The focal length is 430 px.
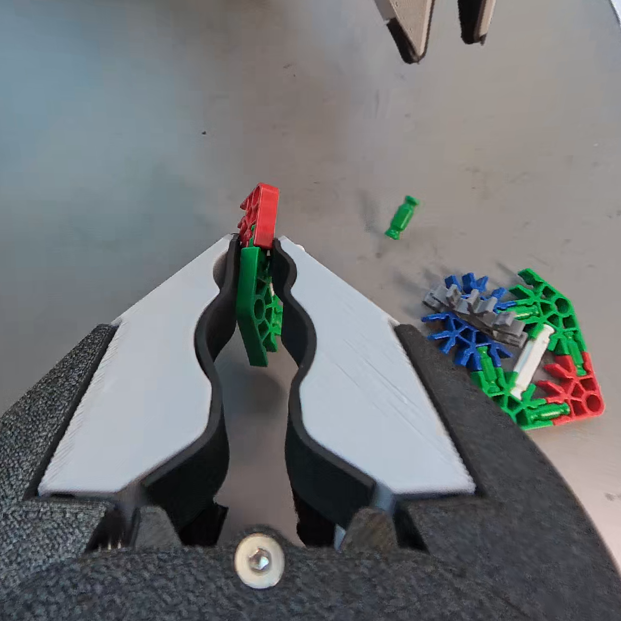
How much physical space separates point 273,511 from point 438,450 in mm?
96

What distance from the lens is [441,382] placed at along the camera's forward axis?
0.285 feet

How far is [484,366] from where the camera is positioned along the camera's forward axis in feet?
0.564

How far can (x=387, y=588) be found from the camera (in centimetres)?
5.3

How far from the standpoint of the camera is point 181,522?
74 mm

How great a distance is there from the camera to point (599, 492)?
18.0 centimetres

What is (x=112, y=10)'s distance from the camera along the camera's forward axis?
178 mm

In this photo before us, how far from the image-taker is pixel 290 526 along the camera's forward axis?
151 mm

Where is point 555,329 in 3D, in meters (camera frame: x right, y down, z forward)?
(0.094, 0.007, 0.182)

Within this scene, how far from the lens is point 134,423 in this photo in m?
0.071

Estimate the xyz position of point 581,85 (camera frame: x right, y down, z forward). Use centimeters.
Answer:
(13.2, -11.2, 22.5)

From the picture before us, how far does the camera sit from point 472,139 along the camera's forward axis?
204 mm

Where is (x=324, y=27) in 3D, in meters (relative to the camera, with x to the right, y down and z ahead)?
(0.005, -0.136, 0.200)
